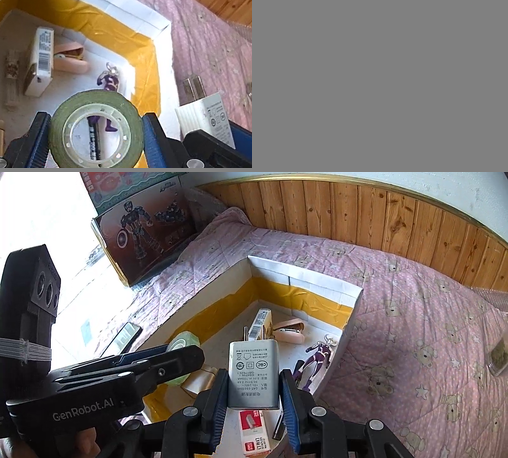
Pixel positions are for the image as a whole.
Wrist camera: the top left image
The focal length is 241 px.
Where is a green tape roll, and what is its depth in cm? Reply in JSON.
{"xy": [129, 141], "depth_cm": 11.1}
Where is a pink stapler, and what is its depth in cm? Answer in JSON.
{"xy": [70, 59], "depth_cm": 33.2}
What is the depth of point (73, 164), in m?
0.11
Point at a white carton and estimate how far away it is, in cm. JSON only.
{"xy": [41, 59], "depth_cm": 27.3}
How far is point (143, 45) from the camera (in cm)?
36.0
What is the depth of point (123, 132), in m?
0.11
